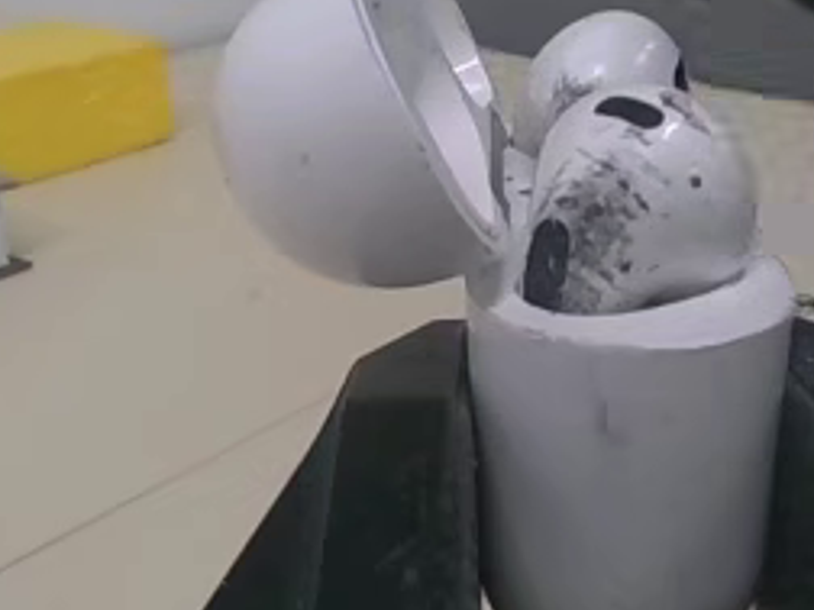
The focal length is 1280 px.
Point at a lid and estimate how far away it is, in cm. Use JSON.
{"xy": [363, 133], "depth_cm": 6.7}
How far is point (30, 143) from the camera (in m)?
0.537
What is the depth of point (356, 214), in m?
0.070
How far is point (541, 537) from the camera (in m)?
0.078
